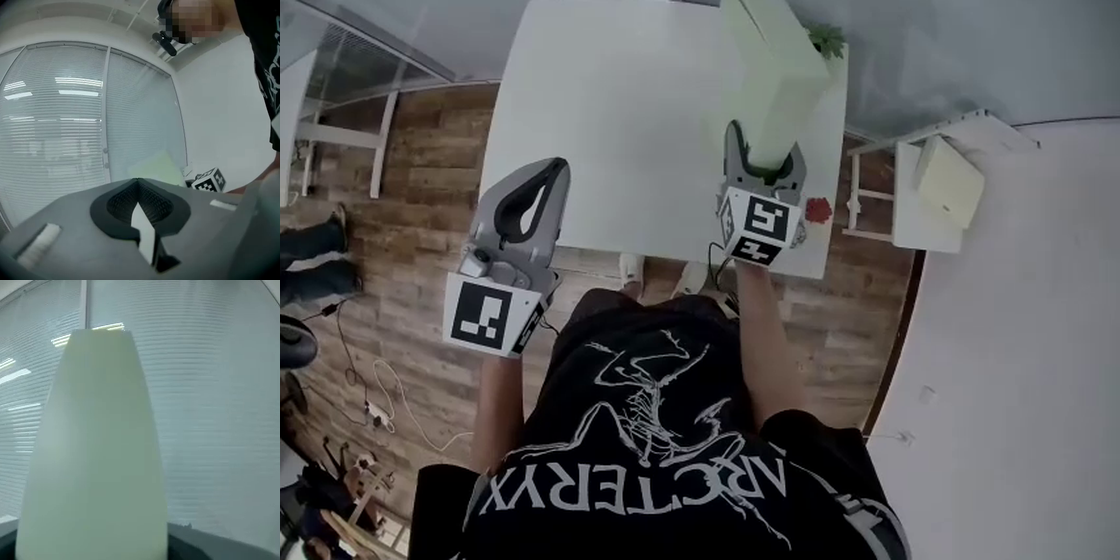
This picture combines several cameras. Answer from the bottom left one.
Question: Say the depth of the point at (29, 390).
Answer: Roughly 54.8 centimetres from the viewpoint.

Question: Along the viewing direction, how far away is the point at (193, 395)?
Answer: Estimated at 52.9 centimetres.

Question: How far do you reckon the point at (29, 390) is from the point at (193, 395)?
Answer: Somewhere around 68.8 centimetres.

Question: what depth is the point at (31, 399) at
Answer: The point at (31, 399) sits about 53.8 centimetres away.

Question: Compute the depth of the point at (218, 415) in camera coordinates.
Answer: About 51.4 centimetres from the camera.

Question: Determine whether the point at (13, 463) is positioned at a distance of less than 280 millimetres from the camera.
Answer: No.

